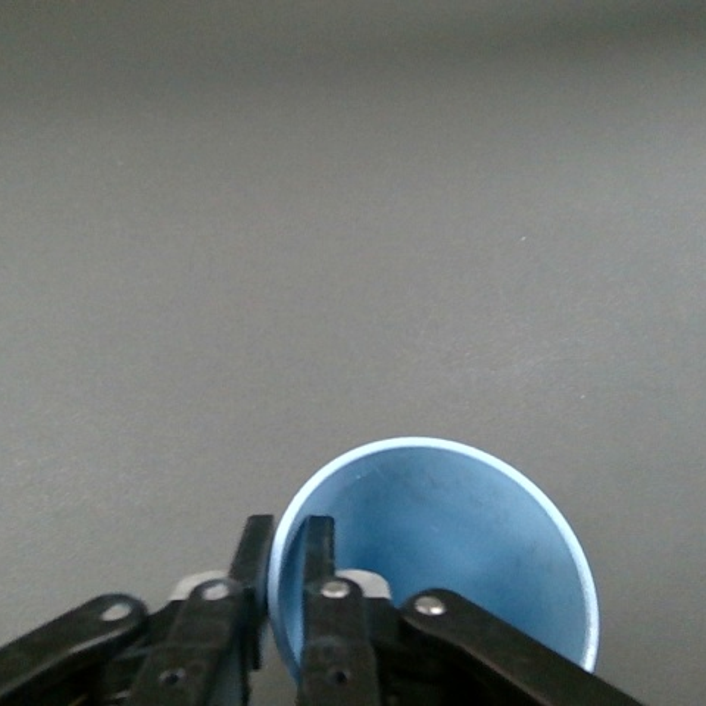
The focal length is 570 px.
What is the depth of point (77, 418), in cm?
24.1
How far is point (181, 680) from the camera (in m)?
0.087
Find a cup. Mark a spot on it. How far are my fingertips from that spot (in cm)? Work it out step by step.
Where the fingertips would meet: pixel (292, 574), depth ≈ 16.4 cm
Cup: pixel (443, 552), depth ≈ 18.8 cm
Ahead = object depth - fingertip depth = 18.8 - 16.4 = 2.4 cm
Right of the fingertips ≈ 4.8 cm
Down from the fingertips ≈ 0.2 cm
Total distance = √(ahead² + right² + down²) = √(2.4² + 4.8² + 0.2²) = 5.4 cm
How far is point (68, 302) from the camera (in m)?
0.257
